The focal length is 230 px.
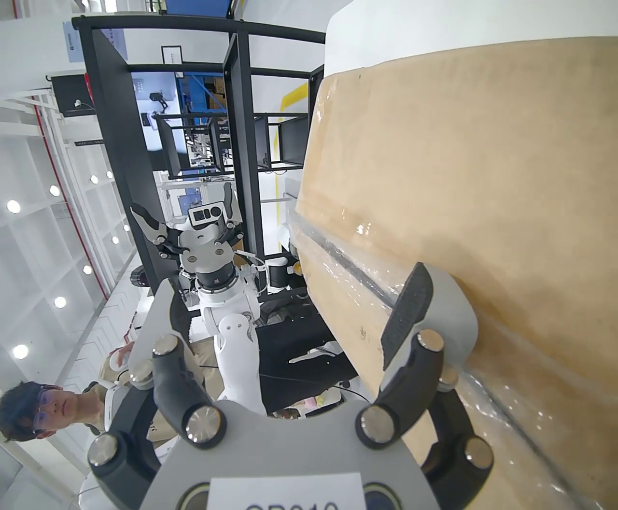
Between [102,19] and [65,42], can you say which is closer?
[102,19]

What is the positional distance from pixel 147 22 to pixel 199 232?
0.509 meters

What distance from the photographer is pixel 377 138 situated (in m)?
0.143

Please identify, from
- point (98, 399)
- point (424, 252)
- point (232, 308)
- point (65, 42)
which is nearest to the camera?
point (424, 252)

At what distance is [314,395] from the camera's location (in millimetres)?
953

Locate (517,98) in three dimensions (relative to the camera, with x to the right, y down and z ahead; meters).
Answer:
(0.075, -0.054, 0.075)

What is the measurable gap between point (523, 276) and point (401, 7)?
15.78 inches

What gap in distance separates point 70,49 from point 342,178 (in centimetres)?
397.5

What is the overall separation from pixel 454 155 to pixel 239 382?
472 mm

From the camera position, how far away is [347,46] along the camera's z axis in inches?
16.03

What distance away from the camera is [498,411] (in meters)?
0.086

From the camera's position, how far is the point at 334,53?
0.448m

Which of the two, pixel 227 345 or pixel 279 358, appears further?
pixel 279 358

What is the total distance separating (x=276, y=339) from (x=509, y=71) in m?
0.954

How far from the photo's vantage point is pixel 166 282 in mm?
110

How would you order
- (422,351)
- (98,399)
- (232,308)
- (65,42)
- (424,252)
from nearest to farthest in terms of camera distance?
(422,351) → (424,252) → (232,308) → (98,399) → (65,42)

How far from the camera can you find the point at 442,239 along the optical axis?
0.359 feet

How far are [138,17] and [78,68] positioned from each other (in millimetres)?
3315

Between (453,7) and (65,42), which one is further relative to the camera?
(65,42)

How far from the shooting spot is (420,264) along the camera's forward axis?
100 mm

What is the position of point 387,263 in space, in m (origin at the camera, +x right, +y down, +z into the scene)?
(0.051, 0.007, 0.143)

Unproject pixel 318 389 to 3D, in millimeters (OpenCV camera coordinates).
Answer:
(61, 556, 955)

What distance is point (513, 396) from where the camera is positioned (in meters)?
0.082
